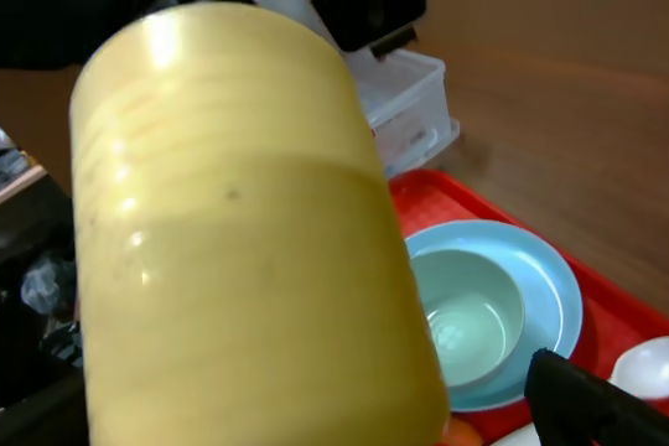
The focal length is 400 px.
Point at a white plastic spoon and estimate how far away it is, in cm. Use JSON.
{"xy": [655, 367], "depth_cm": 26.1}
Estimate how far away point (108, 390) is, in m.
0.062
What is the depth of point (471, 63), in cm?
65.0
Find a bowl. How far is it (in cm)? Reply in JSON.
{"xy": [471, 296], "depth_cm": 35.9}
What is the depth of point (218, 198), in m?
0.063
